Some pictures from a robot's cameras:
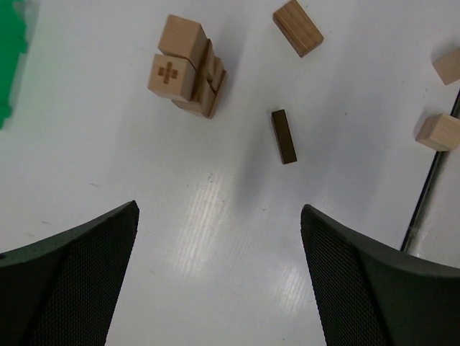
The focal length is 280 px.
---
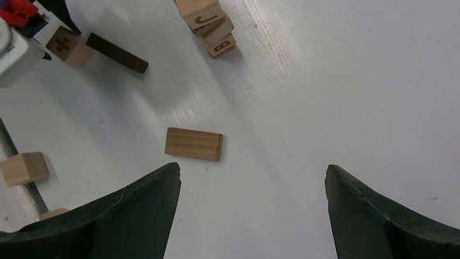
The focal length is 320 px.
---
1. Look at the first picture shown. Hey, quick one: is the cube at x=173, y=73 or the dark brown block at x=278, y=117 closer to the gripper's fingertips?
the cube
